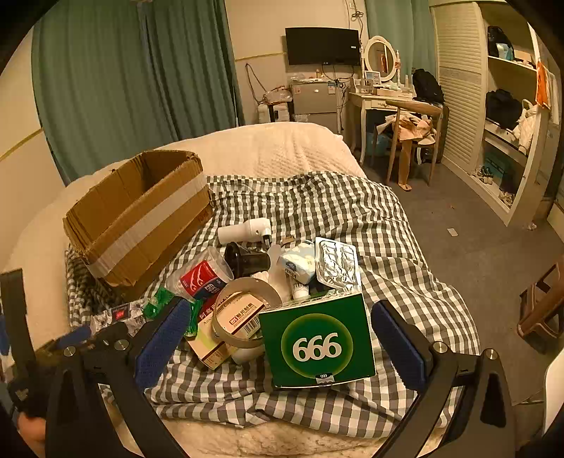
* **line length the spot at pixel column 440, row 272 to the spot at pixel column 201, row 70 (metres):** 2.762
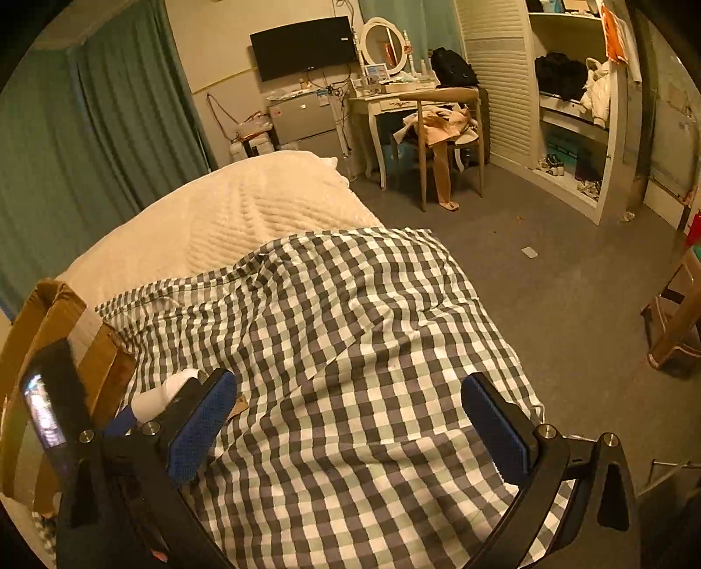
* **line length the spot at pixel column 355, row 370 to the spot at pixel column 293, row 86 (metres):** 2.152
